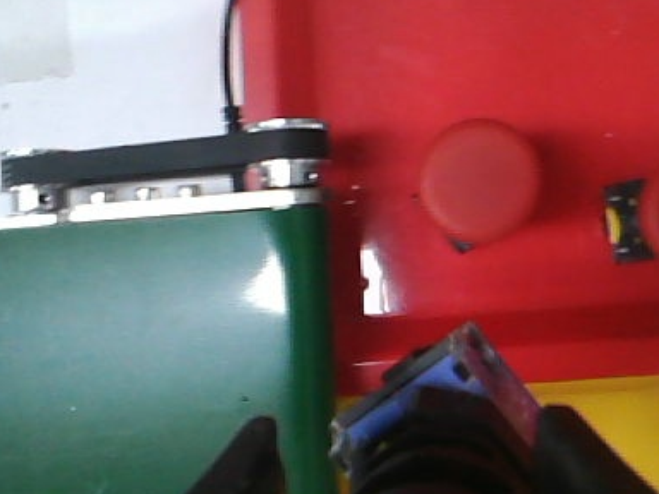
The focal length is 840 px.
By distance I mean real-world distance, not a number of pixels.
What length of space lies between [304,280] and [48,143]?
0.14 m

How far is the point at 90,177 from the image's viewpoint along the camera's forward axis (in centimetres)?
28.7

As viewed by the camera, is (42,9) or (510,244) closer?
(510,244)

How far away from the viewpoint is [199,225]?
27.0 cm

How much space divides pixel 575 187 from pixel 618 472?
24.1 centimetres

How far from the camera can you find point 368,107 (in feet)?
1.08

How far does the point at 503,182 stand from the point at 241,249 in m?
0.08

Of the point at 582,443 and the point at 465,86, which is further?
the point at 465,86

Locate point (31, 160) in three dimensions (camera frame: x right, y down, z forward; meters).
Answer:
(-0.102, -0.030, 0.302)

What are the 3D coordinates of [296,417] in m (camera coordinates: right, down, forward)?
(-0.010, 0.054, 0.269)

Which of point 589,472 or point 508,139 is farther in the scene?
point 508,139

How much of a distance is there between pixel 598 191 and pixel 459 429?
22.0cm

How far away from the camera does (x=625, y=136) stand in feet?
1.04

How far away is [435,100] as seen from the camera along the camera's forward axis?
327 mm

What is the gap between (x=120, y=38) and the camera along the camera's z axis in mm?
346

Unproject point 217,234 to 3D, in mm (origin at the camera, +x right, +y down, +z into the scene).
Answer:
(-35, -4, 270)

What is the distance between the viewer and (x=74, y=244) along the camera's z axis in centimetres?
27.5

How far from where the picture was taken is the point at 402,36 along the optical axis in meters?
0.33

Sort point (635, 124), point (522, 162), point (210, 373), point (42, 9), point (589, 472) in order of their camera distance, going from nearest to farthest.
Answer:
1. point (589, 472)
2. point (522, 162)
3. point (210, 373)
4. point (635, 124)
5. point (42, 9)

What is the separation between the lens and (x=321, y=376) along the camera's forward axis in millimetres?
270

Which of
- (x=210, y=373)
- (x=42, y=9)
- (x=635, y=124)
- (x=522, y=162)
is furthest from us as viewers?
(x=42, y=9)

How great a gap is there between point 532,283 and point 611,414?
5.9cm

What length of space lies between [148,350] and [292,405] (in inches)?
1.92
